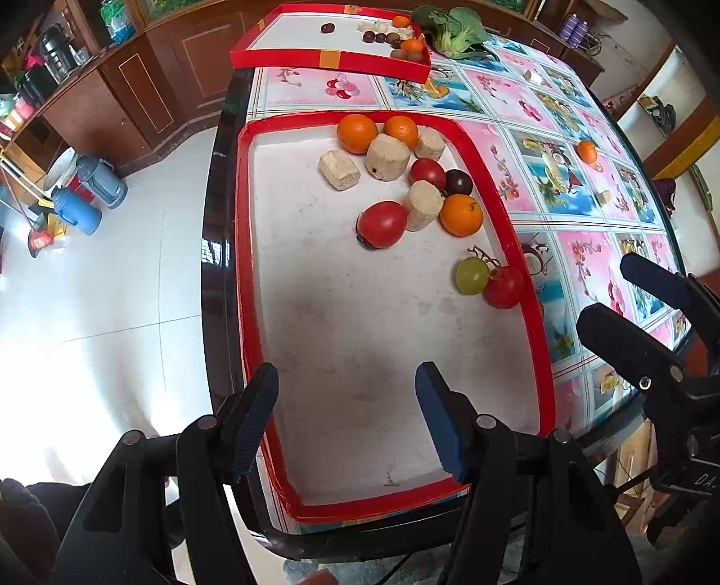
the depth at the dark plum at (458, 182)? Answer in a sentence. The camera depth at the dark plum at (458, 182) is 20.5 centimetres.
is the point at (188, 362) more distant from the lens than the point at (501, 215)
Write 1 for yes and 0 for no. 1
Which one is farther, camera-wise: the point at (427, 224) or the point at (461, 169)? Answer in a sentence. Checking the point at (427, 224) against the point at (461, 169), the farther from the camera turns out to be the point at (461, 169).
Give me the range from the camera to the green tomato at (470, 276). Answer in a sentence. From the lens, the green tomato at (470, 276) is about 18.6 centimetres away.
